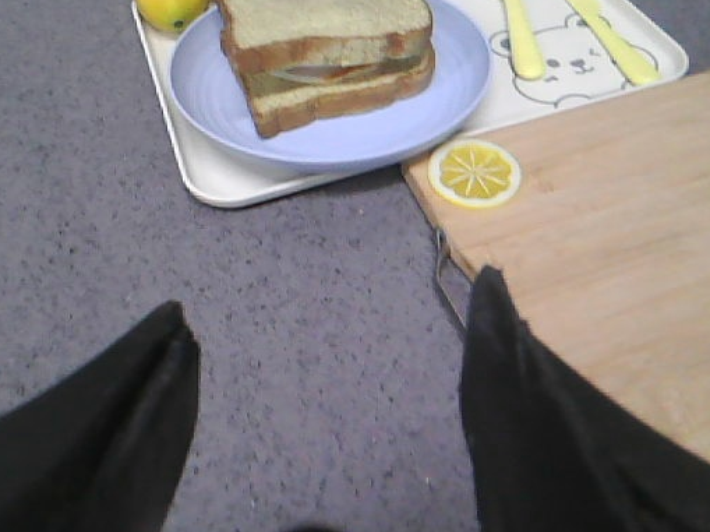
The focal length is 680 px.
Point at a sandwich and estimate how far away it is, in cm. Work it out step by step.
Pixel: (315, 49)
Endpoints: (230, 64), (429, 40)
Apparent size = √((429 − 230)² + (64 − 40)²) = 200 px
Actual size ≈ 13.4 cm
Distance from the camera = focal length × actual size ÷ apparent size = 680 × 13.4 ÷ 200 = 45.6 cm
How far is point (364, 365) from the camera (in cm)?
36.5
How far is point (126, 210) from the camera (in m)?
0.439
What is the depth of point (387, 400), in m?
0.352
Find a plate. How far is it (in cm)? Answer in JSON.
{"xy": [361, 141], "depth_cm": 45.5}
